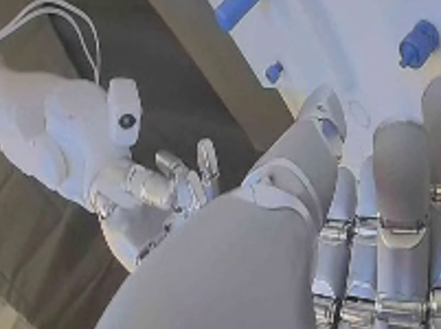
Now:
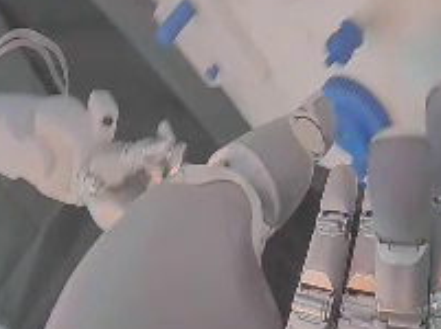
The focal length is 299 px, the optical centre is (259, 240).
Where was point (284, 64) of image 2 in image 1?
[384, 75]
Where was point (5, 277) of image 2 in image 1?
[24, 261]
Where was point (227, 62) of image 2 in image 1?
[294, 60]
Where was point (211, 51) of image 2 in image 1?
[276, 45]
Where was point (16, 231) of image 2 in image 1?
[38, 216]
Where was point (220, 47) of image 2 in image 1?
[290, 40]
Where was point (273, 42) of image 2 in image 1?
[375, 44]
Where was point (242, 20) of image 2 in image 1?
[333, 9]
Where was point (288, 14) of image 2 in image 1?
[414, 9]
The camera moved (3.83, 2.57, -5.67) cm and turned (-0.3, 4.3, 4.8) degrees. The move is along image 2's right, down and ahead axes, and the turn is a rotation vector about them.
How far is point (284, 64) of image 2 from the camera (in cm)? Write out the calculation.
Match in image 1: (384, 75)
Lens distortion: too large to triangulate
Depth ≈ 22.8 cm
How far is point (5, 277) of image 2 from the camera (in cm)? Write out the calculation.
Match in image 1: (24, 261)
Lens distortion: too large to triangulate
Depth ≈ 102.1 cm
